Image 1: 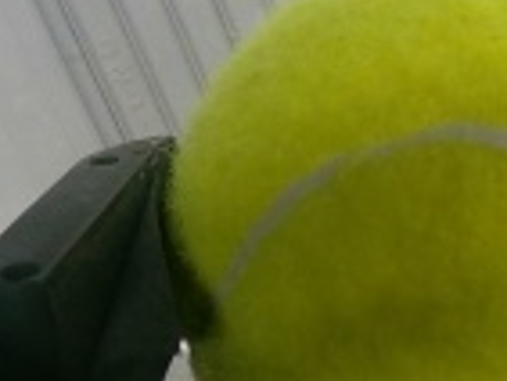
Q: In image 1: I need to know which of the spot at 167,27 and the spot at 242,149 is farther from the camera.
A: spot at 167,27
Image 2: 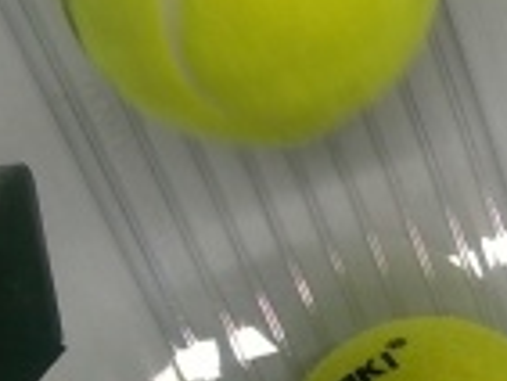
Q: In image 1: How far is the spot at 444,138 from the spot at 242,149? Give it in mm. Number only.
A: 23
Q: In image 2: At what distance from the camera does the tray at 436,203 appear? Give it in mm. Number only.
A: 187
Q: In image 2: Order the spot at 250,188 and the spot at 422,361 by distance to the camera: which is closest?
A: spot at 422,361
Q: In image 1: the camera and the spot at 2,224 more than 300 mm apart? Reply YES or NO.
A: NO
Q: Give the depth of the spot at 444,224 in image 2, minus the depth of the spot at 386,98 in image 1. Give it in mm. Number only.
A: 108
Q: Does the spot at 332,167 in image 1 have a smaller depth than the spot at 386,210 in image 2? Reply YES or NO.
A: YES
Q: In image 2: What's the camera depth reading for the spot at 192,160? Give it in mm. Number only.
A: 186
